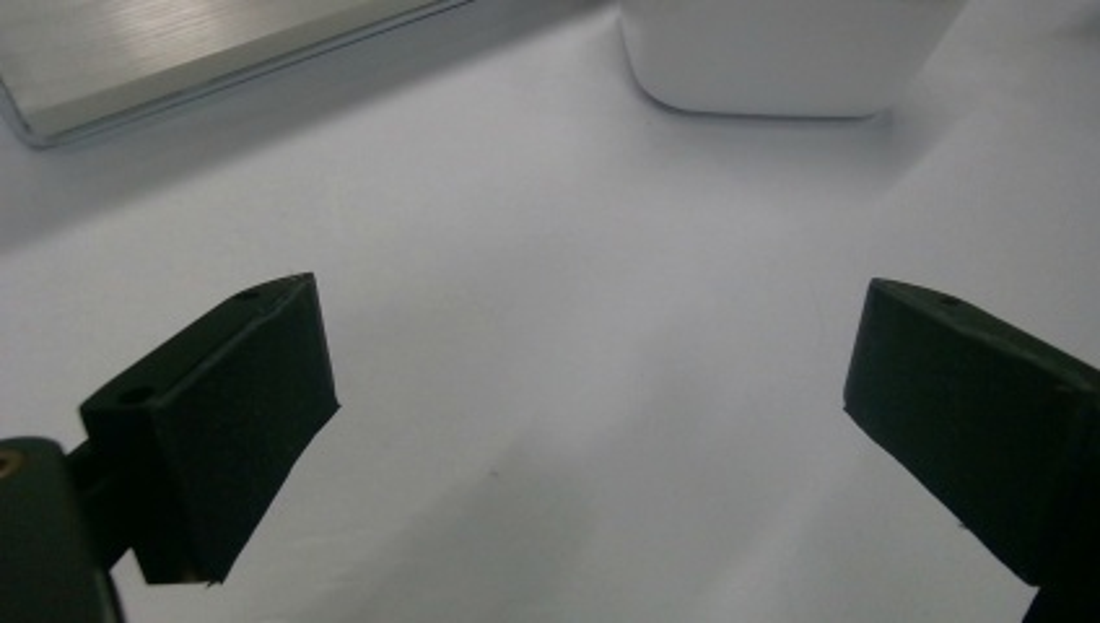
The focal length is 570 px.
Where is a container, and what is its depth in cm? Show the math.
Location: (779, 50)
Edges: (629, 58), (927, 58)
Size in the image = 927 - 629 = 298 px
Actual size ≈ 11.0 cm
Distance = focal length · actual size / size in the image = 570 · 11.0 / 298 = 21.0 cm
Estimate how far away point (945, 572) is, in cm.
13.3
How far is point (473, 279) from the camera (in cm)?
17.8
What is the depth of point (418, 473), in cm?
14.1
